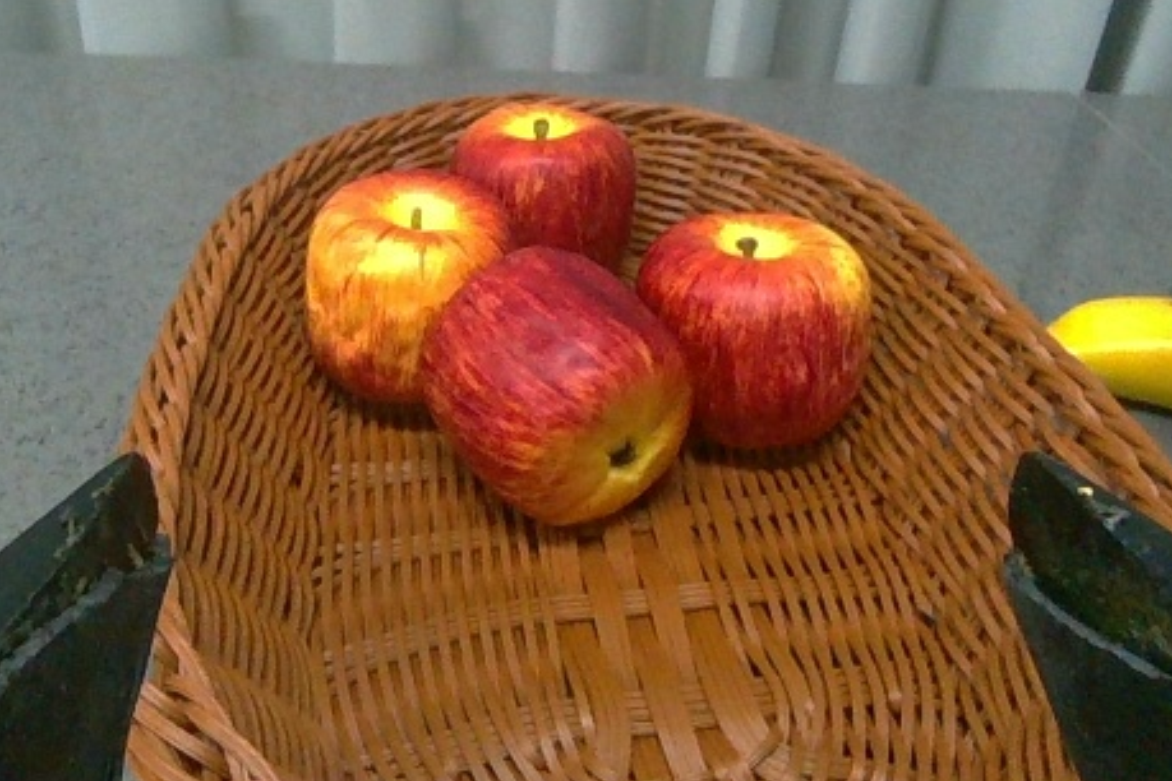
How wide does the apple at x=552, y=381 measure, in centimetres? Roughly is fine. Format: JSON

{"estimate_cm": 7}

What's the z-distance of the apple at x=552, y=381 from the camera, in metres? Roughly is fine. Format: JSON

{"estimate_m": 0.25}

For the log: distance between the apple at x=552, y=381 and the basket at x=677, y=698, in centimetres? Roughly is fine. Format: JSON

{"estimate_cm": 8}

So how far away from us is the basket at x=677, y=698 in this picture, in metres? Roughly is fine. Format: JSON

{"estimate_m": 0.24}

